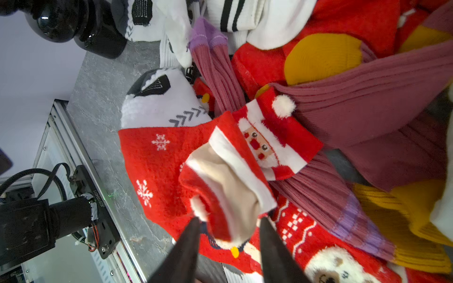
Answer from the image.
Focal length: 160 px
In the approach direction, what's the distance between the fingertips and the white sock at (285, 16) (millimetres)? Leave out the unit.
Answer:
100
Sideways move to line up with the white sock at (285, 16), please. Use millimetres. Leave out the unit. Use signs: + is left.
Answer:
-48
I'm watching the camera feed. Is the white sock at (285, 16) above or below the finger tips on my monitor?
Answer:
above
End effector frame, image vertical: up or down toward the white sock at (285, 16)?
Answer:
up
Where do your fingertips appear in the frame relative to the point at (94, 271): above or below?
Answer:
above
